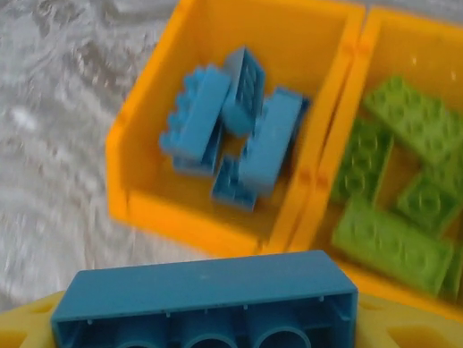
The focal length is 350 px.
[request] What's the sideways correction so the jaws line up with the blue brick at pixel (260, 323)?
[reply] 0.011 metres right.
